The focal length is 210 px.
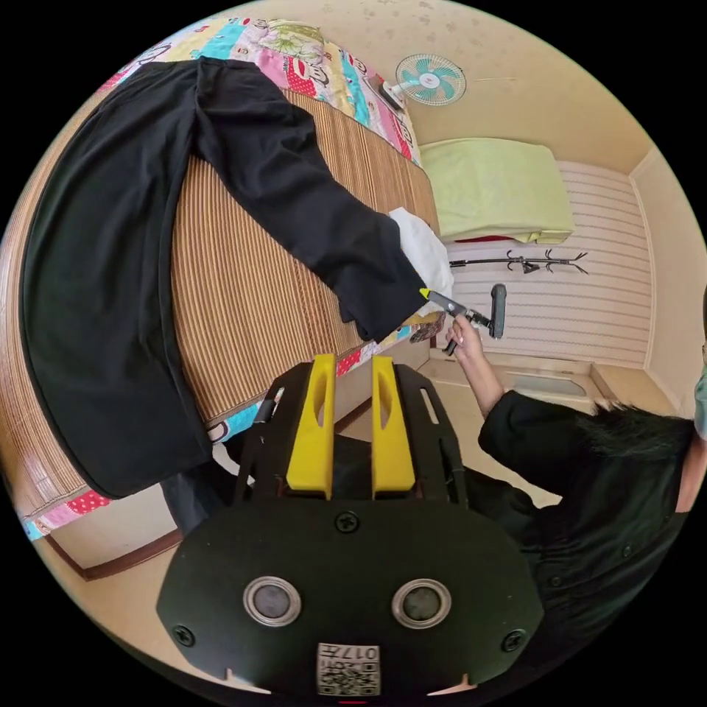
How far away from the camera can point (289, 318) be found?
376mm

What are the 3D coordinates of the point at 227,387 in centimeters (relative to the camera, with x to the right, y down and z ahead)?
(-21.0, 4.1, 29.2)

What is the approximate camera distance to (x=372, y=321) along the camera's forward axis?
1.664ft

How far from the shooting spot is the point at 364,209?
1.430ft

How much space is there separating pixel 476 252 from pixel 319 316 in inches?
86.65

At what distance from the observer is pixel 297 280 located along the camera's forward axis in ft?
1.256

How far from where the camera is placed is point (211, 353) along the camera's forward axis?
270 mm

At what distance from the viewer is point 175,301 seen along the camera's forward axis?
220 millimetres

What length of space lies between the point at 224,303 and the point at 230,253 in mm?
84

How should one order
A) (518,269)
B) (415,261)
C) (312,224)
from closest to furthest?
1. (312,224)
2. (415,261)
3. (518,269)

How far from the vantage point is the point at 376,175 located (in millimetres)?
534

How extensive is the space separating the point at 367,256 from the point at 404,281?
0.144m

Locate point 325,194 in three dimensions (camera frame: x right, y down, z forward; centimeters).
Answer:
(-7.0, -35.7, 35.4)

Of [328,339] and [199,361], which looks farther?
[328,339]

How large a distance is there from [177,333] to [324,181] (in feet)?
1.339

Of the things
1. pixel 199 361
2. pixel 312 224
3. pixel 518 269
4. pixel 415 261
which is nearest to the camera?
pixel 199 361

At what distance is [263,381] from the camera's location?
0.341 metres

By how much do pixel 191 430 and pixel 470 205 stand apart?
2261 millimetres

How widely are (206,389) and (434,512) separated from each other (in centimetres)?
33.7

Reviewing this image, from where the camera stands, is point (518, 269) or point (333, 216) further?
point (518, 269)

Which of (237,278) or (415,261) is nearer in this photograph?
(237,278)

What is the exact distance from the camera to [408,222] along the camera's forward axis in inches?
20.93

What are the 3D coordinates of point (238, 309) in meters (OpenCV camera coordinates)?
(-0.194, -0.084, 0.297)
